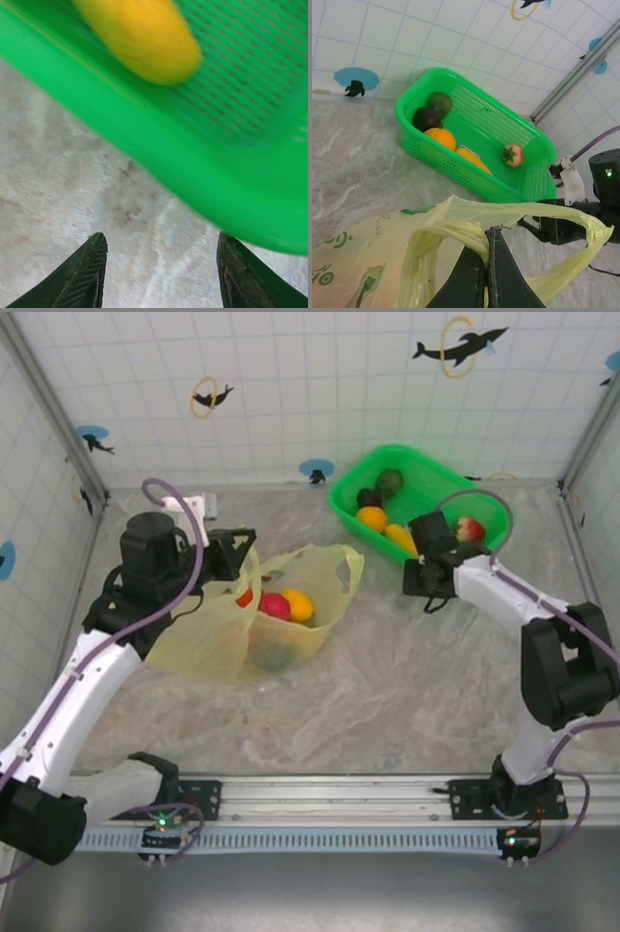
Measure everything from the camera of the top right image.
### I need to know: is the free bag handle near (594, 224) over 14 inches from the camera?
No.

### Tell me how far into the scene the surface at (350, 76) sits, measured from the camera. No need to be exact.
21 inches.

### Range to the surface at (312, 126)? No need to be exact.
18 inches.

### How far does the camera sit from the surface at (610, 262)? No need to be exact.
25 inches.

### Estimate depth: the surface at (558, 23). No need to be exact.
25 inches.

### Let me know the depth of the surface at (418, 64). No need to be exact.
23 inches.

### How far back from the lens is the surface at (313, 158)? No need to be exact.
17 inches.

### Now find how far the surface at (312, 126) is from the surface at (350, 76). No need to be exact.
5 inches.

